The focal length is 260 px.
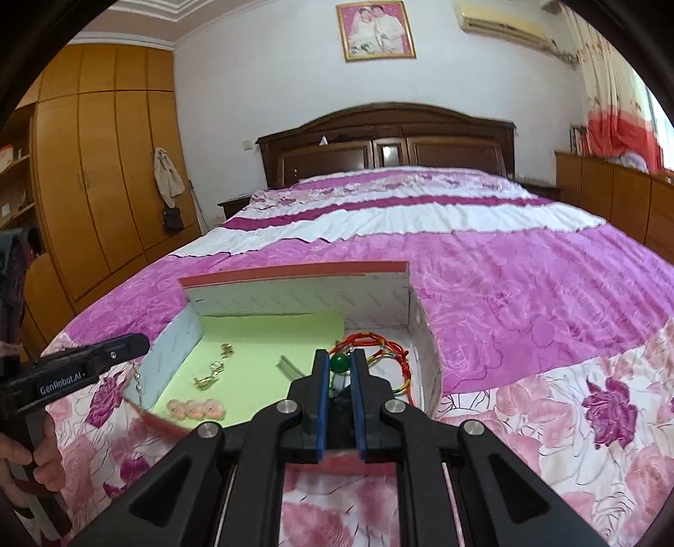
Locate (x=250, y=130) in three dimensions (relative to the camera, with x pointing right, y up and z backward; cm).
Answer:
(-70.0, 131.1, -170.6)

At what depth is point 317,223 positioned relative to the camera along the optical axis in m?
0.653

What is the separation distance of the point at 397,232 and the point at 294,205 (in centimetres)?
73.7

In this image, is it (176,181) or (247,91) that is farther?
(176,181)

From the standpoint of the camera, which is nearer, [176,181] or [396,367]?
[396,367]

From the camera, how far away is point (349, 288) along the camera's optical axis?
0.805ft

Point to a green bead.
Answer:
[339,363]

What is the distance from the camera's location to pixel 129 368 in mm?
247

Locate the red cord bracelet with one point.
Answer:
[371,343]

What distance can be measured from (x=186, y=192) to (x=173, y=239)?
0.474 m

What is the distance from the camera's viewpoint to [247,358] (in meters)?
0.261

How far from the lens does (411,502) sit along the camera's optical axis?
0.136ft

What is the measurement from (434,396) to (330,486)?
0.305 ft

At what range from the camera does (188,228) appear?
2.037m

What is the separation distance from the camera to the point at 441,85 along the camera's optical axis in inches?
51.51

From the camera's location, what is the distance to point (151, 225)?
1623 millimetres

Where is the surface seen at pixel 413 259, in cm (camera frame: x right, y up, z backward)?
(12.1, 5.2, -39.5)

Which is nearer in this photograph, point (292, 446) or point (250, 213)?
point (292, 446)

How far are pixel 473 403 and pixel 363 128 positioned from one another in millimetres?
1908
